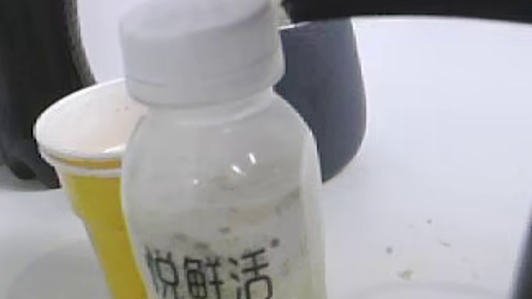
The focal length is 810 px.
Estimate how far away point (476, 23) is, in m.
0.592
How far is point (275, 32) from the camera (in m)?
0.199
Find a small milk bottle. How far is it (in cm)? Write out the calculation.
Position in the image: (222, 216)
Edge pixels: (126, 212), (319, 201)
Span in the image = √((319 - 126)² + (212 - 201)²) = 193 px
Actual span ≈ 5.2 cm
Distance = focal length · actual span / span in the image = 810 · 5.2 / 193 = 21.8 cm
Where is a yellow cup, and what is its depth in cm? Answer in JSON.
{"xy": [107, 189], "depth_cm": 28.5}
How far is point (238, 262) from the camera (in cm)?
20.4
